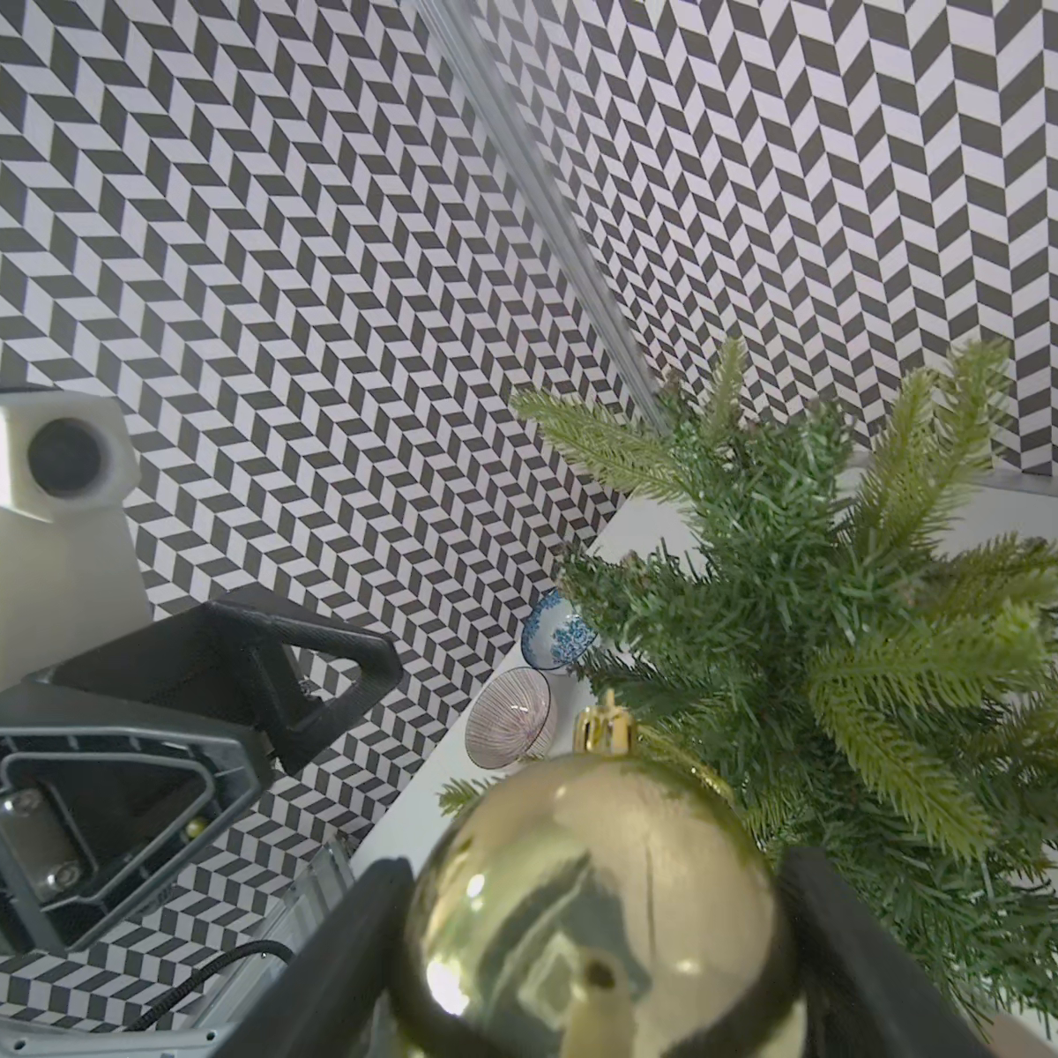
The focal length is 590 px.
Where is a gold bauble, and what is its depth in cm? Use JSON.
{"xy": [595, 927], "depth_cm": 6.6}
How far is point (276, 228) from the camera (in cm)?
56.7
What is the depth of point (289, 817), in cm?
73.4
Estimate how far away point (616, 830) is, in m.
0.072
